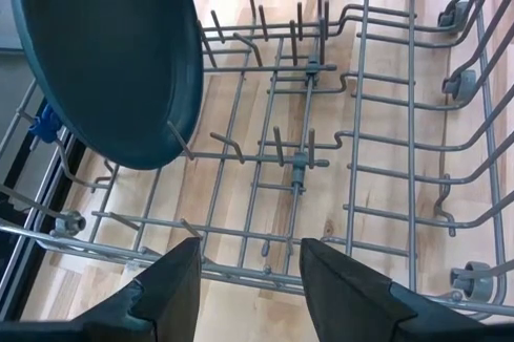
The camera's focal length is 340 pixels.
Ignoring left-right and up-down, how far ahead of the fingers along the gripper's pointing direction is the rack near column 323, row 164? About 19 cm
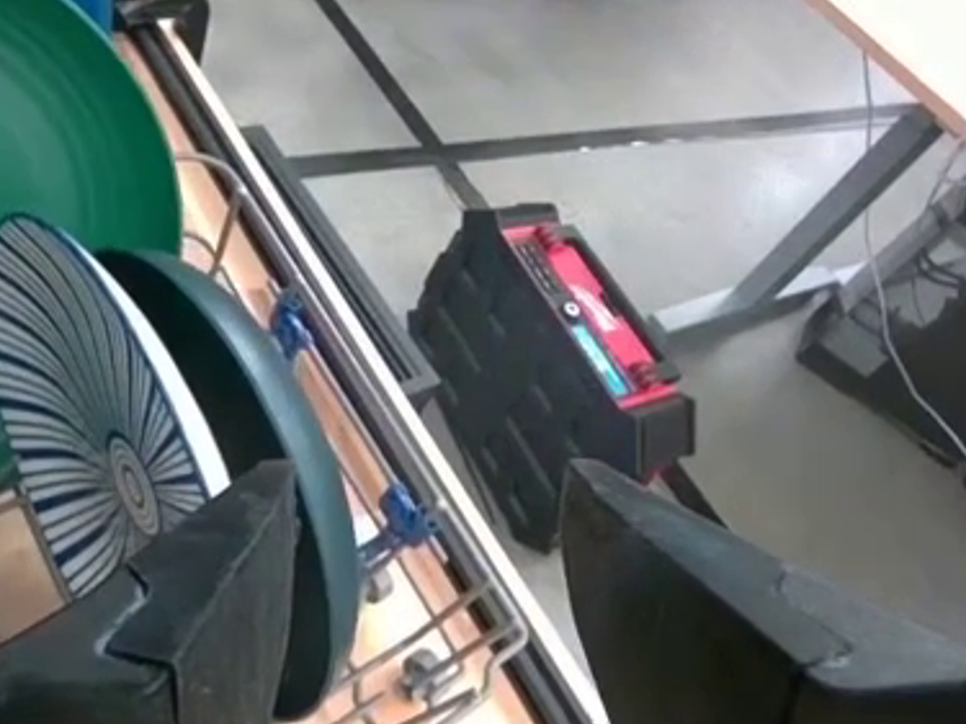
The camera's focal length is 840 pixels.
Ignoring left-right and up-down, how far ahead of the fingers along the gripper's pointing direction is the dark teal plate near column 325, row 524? About 11 cm
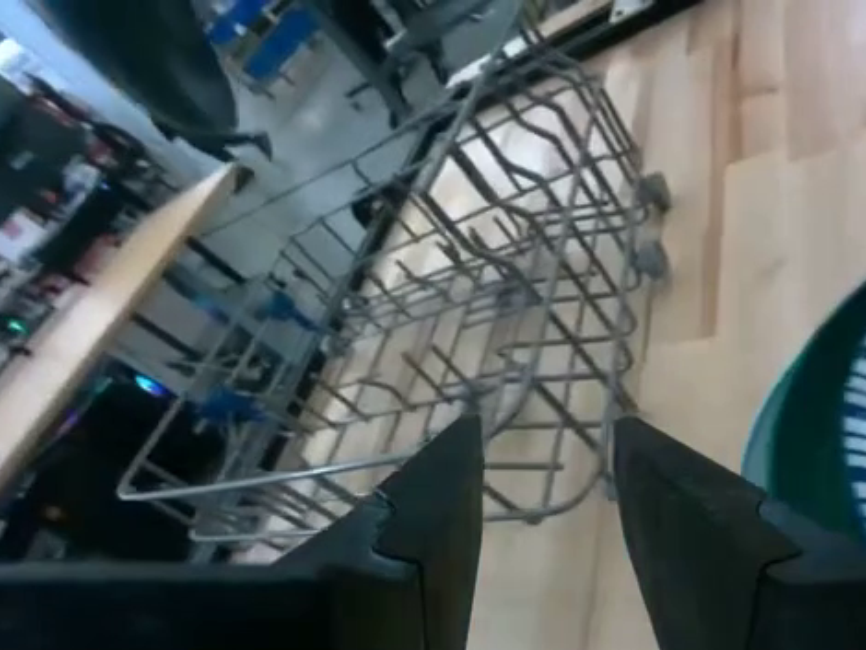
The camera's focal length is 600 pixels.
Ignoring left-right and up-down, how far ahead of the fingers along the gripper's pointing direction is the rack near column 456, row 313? About 40 cm
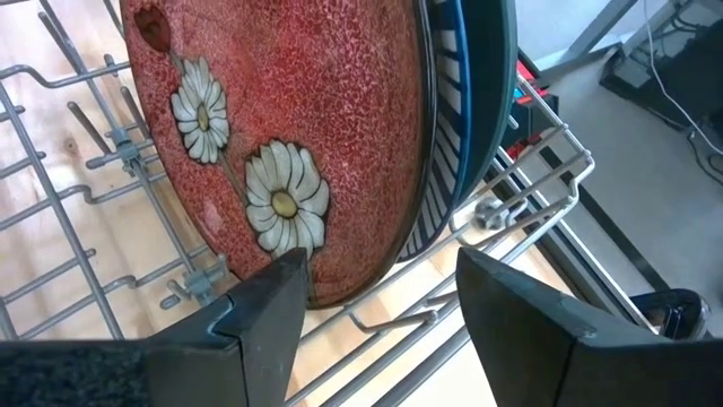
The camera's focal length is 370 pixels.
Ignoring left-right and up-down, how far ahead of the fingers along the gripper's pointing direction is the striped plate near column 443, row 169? About 1 cm
